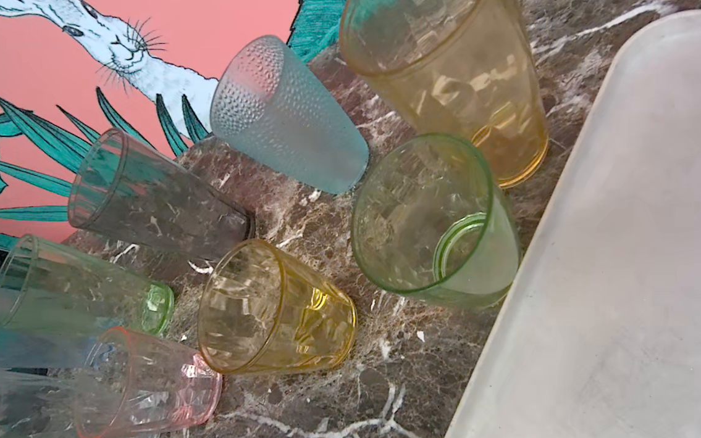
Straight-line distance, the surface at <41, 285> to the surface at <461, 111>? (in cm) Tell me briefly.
The distance is about 40 cm.
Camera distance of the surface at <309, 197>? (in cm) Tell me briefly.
41 cm or so.
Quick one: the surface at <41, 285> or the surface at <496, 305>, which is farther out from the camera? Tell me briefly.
The surface at <41, 285>.
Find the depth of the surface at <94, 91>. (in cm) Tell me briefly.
About 54 cm from the camera.
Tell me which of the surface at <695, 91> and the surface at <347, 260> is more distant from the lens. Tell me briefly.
The farther one is the surface at <347, 260>.
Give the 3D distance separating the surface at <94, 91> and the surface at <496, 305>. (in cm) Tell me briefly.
Roughly 52 cm.
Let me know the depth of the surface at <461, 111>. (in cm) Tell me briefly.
21 cm or so.
